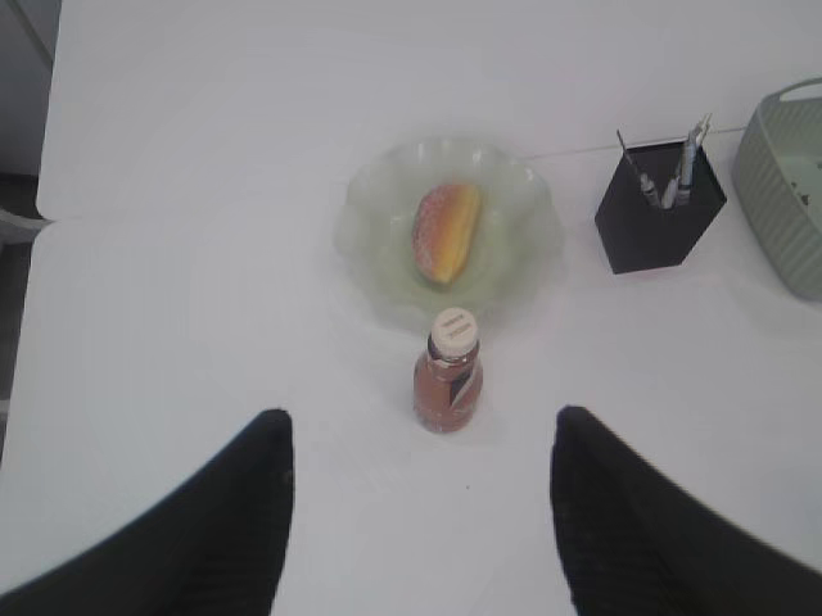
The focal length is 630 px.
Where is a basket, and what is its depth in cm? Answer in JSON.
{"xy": [777, 167], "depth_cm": 60.0}
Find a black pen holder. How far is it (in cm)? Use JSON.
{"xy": [644, 236], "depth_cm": 58.4}
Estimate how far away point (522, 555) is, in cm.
51.6
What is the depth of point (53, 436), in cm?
56.5
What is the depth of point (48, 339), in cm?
61.2
